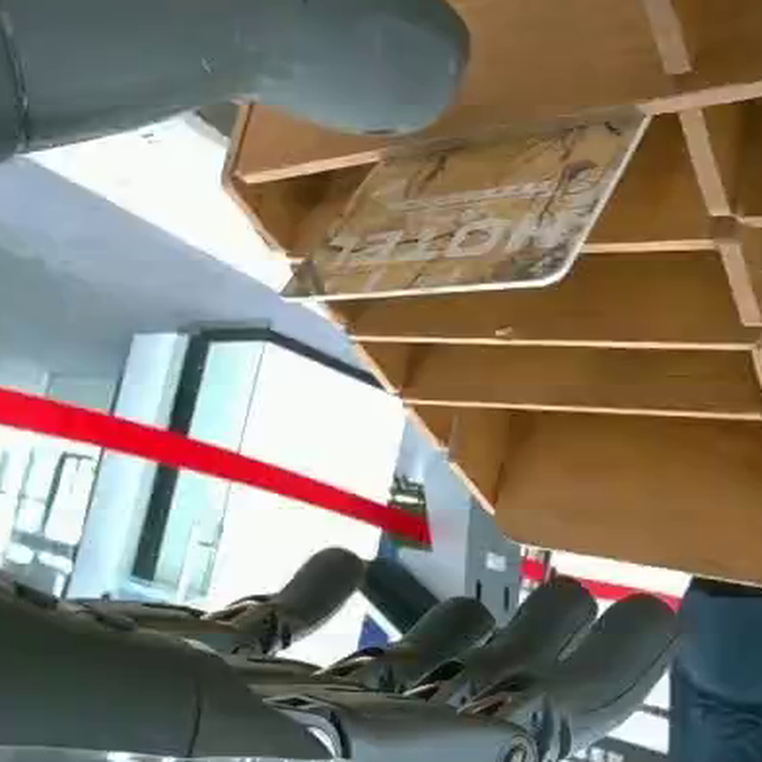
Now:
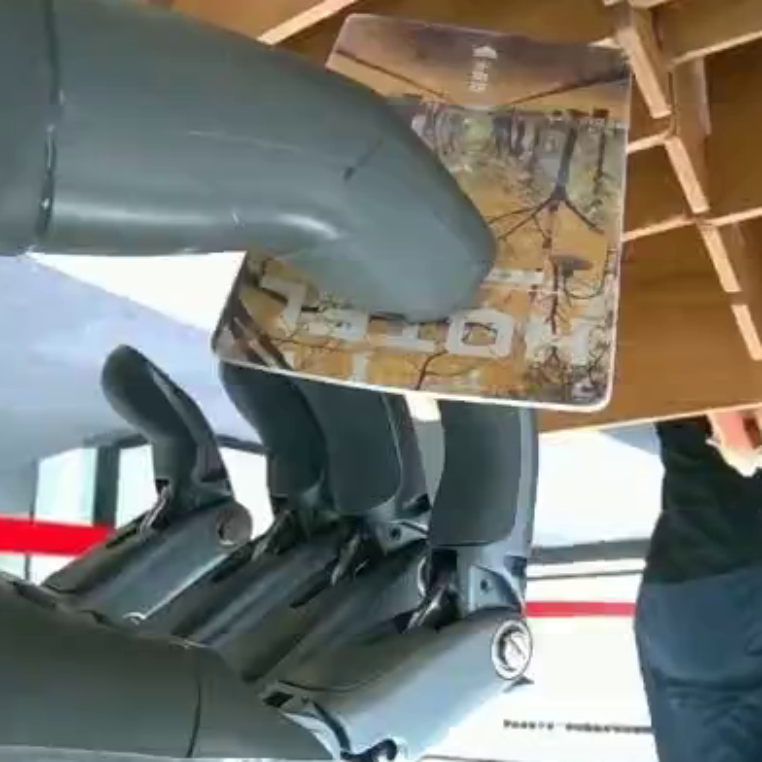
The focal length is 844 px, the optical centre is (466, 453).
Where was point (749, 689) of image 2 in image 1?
out of view
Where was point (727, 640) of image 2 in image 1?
out of view
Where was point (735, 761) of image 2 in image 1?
out of view
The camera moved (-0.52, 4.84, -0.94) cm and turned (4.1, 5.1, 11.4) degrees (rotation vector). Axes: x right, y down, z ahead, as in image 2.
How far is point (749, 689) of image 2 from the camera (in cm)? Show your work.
Same point in image 1: out of view, so can't triangulate
Estimated depth: about 160.6 cm
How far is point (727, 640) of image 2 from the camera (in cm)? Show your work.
Same point in image 1: out of view, so can't triangulate
Estimated depth: about 161.7 cm
